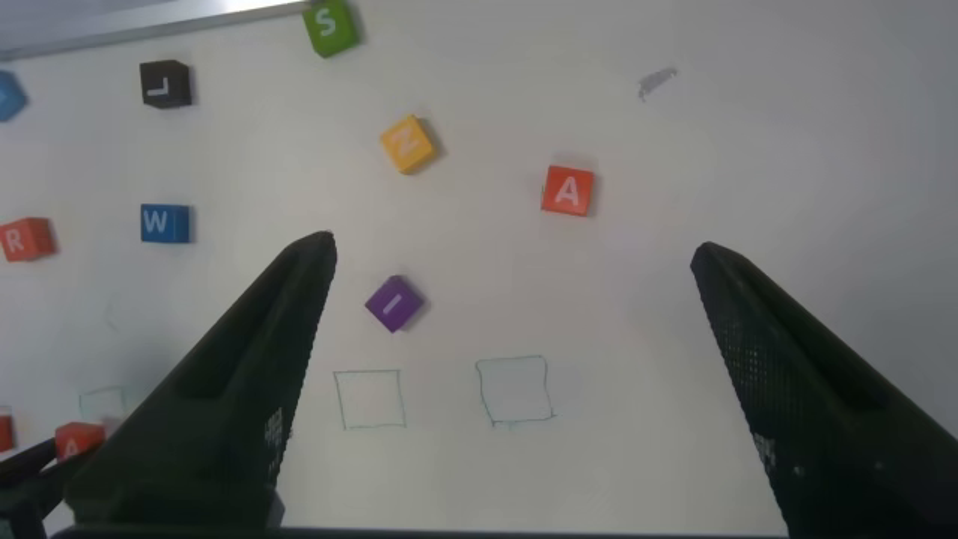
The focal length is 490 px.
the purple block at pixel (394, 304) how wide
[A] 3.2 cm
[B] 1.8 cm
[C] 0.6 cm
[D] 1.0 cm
A
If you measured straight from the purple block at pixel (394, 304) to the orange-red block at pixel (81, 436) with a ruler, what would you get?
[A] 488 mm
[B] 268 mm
B
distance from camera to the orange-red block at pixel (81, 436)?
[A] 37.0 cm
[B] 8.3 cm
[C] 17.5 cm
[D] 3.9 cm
A
